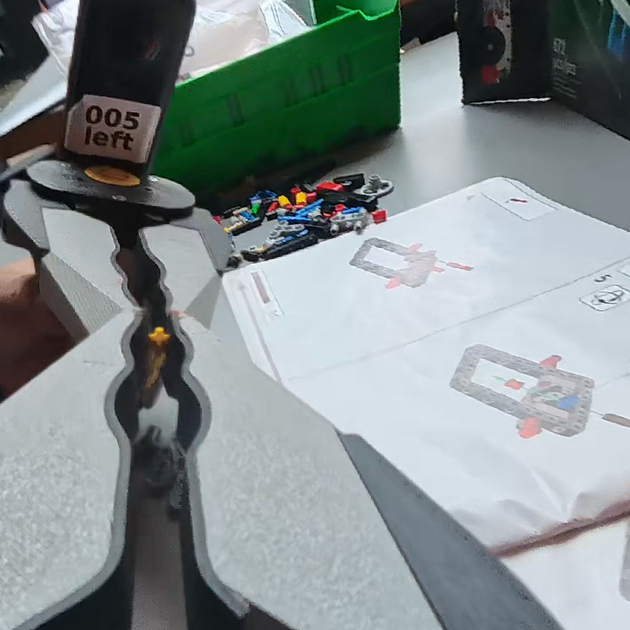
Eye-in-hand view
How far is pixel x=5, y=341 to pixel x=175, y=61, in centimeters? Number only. 15.4
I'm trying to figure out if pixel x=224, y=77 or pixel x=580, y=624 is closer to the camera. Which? pixel x=580, y=624
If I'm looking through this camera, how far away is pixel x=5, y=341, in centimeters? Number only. 27.8
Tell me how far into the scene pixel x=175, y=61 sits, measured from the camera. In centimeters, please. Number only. 25.5
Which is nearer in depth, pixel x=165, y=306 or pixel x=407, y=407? pixel x=165, y=306
